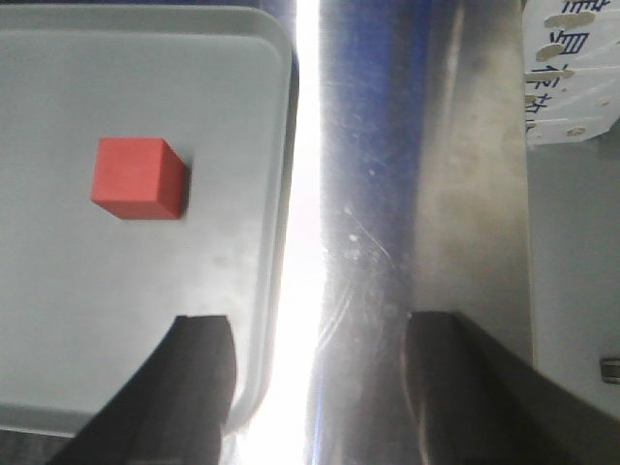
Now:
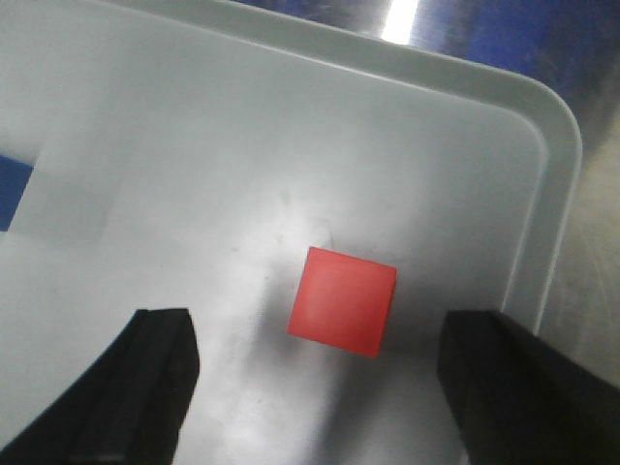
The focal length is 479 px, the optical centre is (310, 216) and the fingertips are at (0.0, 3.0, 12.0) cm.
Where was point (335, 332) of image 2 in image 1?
[125, 190]
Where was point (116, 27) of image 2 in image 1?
out of view
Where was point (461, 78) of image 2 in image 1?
[211, 22]
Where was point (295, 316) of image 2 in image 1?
[94, 185]
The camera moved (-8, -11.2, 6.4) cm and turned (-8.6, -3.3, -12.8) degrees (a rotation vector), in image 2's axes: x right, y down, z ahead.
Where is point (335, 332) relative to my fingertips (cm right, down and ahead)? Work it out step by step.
Match in image 1: (125, 190)
Lens distortion: small
Without the rotation = (125, 190) rotated by (8.6, 3.3, 12.8) degrees = (170, 81)
Parallax in y = 81 − 332 = -251 px
Pixels from centre = 81 − 216 = -135 px
Depth = (focal length × move down − pixels from centre × move ahead) / parallax = (479 × (-11.2) − (-135) × 6.4) / (-251) = (-5364.8 − (-864)) / (-251) = -4500.8 / (-251) = 17.9 cm
Right of the camera = (x − centre x) × depth / focal length = (335 − 310) × 17.9 / 479 = 0.9 cm
Down from the camera = (y − centre y) × depth / focal length = (332 − 216) × 17.9 / 479 = 4.3 cm
Offset = (right, down, depth) − fingertips = (0.9, 4.3, 17.9) − (0.0, 3.0, 12.0) = (0.9, 1.3, 5.9) cm
Between the fingers? no
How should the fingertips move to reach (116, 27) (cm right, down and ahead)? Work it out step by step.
Match in image 1: out of view, so can't triangulate
Depth ≈ 25.6 cm
Right of the camera ≈ -10.2 cm
Down from the camera ≈ -10.0 cm
Offset = (right, down, depth) − fingertips = (-10.2, -10.0, 25.6) − (0.0, 3.0, 12.0) = (-10.2, -13.0, 13.6) cm
Between the fingers? no
